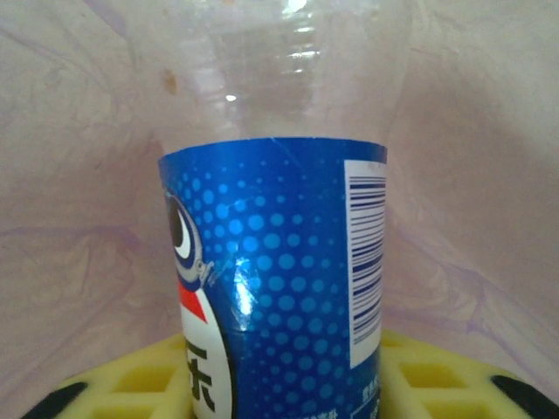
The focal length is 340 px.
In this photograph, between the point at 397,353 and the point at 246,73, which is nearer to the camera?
the point at 397,353

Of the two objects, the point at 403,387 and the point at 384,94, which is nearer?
the point at 403,387

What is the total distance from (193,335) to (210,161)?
1.23 inches

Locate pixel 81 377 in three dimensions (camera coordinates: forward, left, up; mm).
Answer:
(67, 40, -33)

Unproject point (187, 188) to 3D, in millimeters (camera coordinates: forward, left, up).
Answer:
(60, 17, 4)

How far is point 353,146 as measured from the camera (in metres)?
0.06

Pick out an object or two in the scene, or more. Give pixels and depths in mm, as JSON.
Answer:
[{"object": "blue-labelled bottle", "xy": [275, 279], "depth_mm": 55}]

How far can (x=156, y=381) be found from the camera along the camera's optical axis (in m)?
0.07

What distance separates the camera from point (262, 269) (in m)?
0.06

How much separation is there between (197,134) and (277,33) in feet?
0.20

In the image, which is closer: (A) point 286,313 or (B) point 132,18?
(A) point 286,313

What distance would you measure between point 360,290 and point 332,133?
0.11 metres

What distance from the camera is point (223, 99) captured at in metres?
0.16

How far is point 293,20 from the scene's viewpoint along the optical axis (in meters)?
0.16

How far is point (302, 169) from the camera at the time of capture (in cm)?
5.6

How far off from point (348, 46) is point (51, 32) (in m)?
0.13

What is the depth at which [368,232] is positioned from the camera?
6.4 cm

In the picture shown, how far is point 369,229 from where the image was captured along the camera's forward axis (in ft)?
0.21
